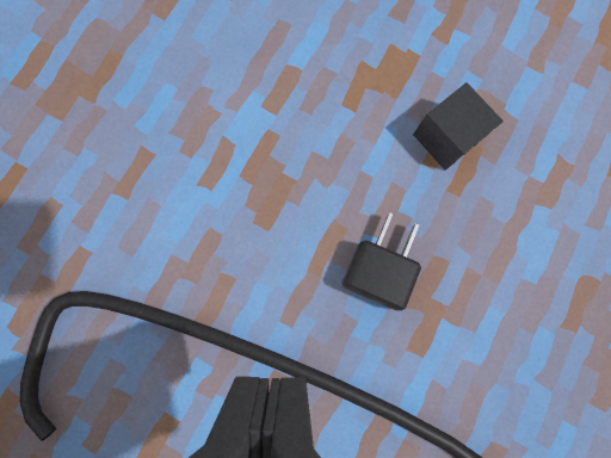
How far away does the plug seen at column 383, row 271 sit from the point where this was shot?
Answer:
about 0.182 m
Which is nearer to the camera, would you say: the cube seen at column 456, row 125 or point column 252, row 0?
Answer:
the cube seen at column 456, row 125
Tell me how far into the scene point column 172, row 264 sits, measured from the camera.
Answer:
about 0.198 m
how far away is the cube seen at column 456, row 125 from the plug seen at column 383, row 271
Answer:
about 0.071 m
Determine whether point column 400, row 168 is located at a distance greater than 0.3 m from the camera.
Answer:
no
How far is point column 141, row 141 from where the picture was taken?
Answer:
about 0.208 m
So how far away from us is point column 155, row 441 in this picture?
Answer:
about 0.185 m
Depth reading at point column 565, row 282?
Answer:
about 0.199 m
